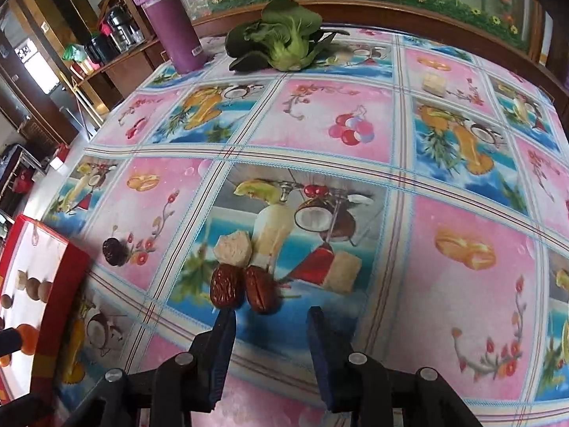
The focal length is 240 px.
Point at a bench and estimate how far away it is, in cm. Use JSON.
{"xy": [451, 204], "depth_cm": 14.0}
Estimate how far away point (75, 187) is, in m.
0.255
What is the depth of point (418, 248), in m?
0.134
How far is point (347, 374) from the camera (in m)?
0.073
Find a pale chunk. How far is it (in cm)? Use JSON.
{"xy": [232, 248], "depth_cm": 15.0}
